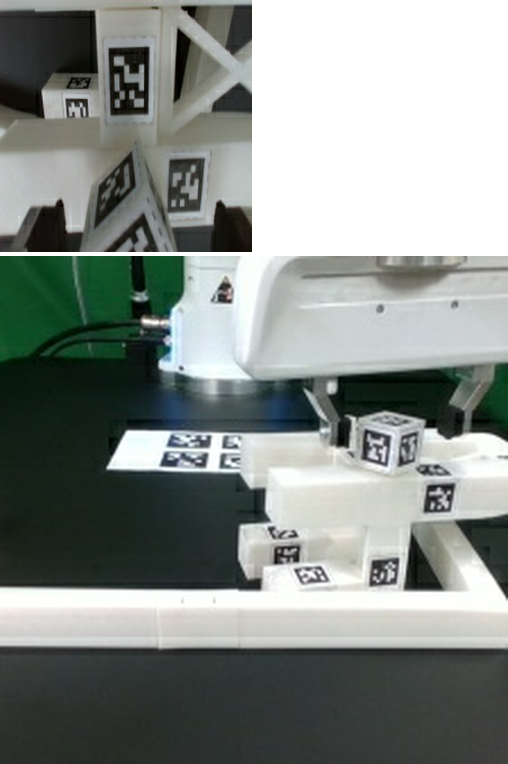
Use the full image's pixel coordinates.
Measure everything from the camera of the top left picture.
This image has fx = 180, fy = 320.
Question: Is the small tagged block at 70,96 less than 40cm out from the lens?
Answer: yes

